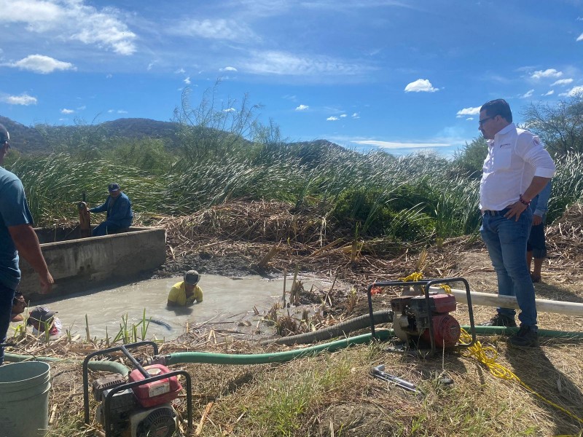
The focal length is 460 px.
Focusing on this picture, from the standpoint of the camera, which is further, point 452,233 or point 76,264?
point 452,233

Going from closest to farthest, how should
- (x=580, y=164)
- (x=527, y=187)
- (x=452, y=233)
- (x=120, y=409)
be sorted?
(x=120, y=409) < (x=527, y=187) < (x=452, y=233) < (x=580, y=164)

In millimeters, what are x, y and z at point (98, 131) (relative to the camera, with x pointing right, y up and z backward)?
(-9482, 4268, -22719)

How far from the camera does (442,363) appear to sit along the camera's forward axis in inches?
127

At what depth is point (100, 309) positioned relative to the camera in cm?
625

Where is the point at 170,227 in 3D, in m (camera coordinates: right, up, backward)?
(-2.63, -0.20, -10.03)

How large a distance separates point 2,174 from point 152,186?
9.26 m

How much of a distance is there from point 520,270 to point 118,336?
3393 mm

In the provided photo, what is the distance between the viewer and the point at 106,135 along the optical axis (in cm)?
2502

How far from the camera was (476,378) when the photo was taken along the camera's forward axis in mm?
3217

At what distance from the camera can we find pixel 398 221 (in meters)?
9.70

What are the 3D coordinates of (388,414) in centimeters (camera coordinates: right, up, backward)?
(58, -116, -274)

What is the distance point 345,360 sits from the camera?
337 centimetres

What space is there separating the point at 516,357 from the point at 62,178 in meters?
9.91

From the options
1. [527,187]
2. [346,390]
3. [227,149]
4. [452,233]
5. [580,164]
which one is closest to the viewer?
[346,390]

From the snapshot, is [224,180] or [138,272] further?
[224,180]

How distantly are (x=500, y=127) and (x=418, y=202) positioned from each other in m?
7.33

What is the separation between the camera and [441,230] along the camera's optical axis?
9.44 metres

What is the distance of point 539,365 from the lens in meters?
3.48

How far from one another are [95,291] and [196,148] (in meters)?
11.0

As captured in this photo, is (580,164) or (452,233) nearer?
(452,233)

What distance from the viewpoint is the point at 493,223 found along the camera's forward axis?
12.4 feet

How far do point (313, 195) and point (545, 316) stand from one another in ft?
25.0
